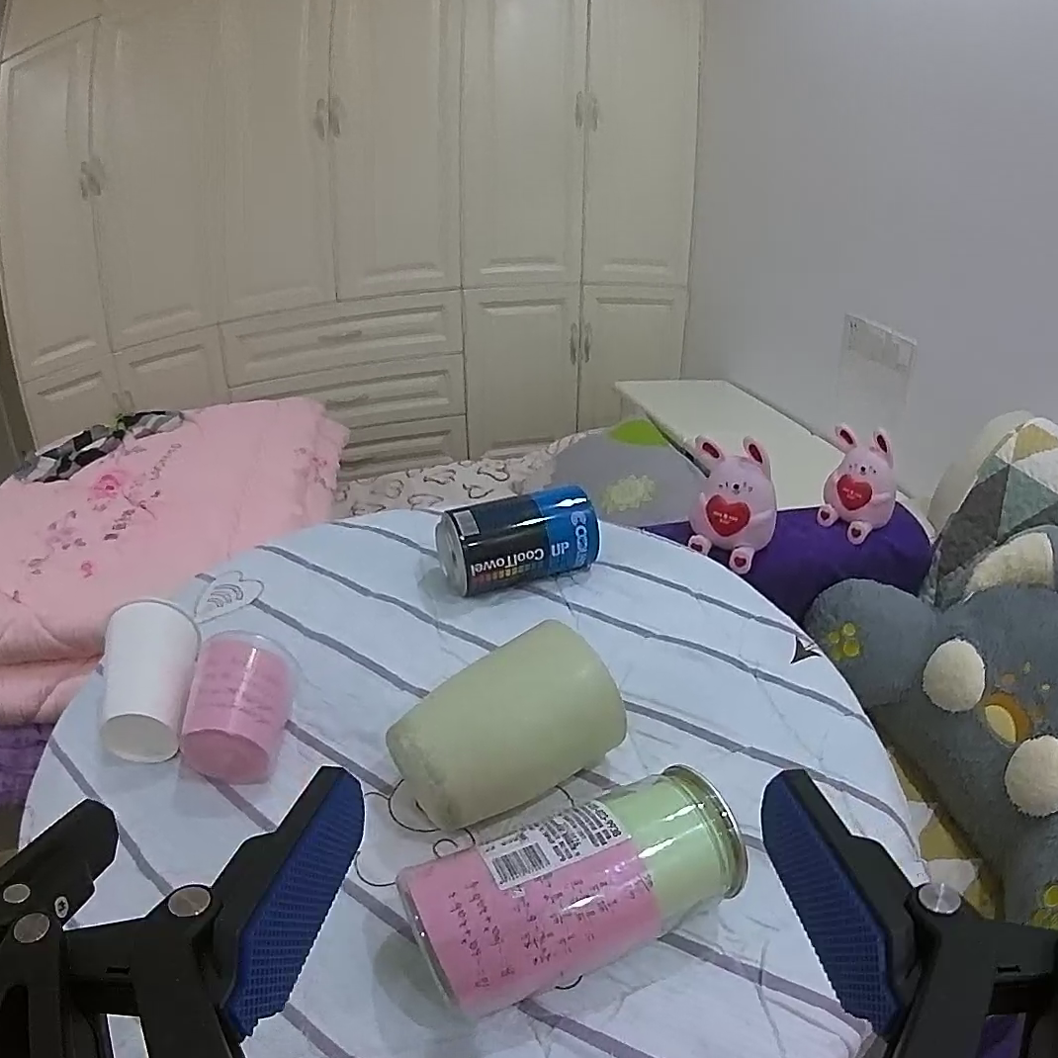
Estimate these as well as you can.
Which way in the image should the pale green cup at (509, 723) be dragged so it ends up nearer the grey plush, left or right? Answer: right
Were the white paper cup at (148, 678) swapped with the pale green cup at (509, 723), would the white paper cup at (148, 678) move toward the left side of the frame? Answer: no
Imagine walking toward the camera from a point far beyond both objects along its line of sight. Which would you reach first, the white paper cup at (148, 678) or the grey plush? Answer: the grey plush
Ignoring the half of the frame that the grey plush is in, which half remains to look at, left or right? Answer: left
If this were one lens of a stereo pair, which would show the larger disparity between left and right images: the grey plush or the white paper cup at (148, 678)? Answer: the white paper cup
